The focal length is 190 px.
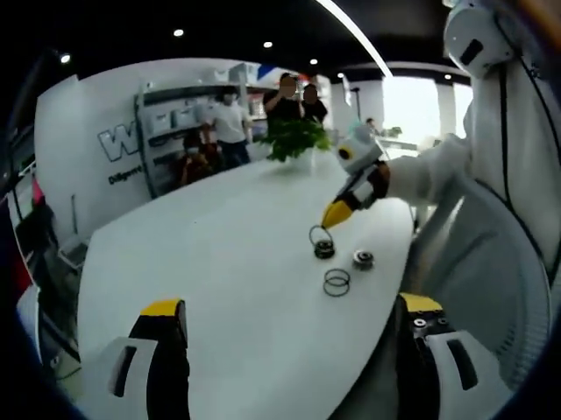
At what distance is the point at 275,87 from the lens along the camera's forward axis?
251.8 centimetres

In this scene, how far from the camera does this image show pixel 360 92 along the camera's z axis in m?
4.131

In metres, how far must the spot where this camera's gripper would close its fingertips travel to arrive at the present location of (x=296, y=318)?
0.154

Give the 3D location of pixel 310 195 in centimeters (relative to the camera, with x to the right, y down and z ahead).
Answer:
(8.5, -6.9, 65.6)

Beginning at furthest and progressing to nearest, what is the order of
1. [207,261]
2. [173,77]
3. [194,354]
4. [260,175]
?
[173,77] > [260,175] > [207,261] > [194,354]

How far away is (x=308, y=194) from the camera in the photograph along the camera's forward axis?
26.18 inches

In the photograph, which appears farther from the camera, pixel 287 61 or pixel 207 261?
pixel 287 61

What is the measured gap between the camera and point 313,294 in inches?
10.88

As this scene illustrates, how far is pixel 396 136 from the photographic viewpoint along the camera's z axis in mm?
3322

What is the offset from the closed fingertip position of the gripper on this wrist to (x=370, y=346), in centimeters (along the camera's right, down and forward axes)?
(10.5, 11.1, 6.3)

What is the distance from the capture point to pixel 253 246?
415mm

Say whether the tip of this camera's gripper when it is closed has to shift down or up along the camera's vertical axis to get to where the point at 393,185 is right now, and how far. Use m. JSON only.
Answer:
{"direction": "up", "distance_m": 0.112}

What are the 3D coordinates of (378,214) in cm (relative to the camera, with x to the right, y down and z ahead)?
(25.7, 0.0, 48.0)

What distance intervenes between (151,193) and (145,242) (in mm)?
2145

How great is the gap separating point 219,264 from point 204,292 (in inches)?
3.17

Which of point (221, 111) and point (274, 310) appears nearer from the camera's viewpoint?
point (274, 310)

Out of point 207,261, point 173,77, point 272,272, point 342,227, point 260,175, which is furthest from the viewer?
point 173,77

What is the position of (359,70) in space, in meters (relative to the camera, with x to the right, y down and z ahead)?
(2.056, -4.068, 3.761)

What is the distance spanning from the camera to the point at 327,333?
0.210m

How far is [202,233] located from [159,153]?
226.4 centimetres

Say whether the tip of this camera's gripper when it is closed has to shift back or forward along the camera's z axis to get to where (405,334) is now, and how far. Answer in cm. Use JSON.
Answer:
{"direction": "back", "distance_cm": 5.2}

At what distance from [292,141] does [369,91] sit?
4.906 meters

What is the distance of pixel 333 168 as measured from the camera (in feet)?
3.254

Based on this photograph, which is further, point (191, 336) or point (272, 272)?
point (272, 272)

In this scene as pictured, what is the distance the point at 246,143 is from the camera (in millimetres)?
2108

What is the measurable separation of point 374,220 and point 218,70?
2.536m

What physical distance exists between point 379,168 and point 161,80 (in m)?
2.965
